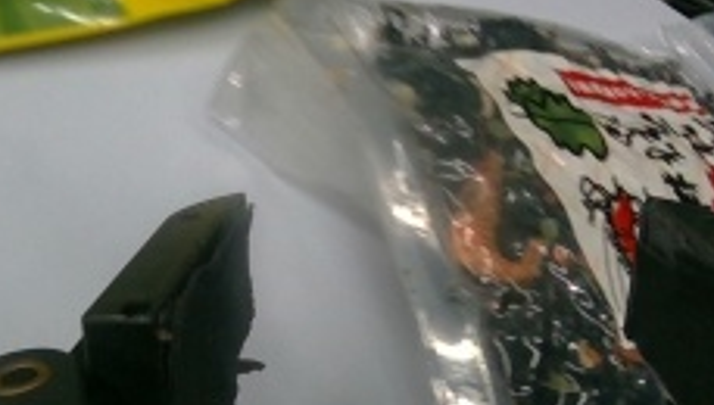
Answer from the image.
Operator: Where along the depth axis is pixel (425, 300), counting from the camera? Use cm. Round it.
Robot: 14 centimeters
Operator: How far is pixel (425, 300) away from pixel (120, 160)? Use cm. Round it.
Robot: 10 centimeters
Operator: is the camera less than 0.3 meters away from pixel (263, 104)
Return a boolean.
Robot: True
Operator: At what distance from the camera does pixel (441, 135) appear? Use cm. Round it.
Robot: 17 centimeters
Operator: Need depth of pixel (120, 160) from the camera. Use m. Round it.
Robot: 0.19 meters
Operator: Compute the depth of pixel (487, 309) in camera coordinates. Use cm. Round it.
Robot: 14 centimeters
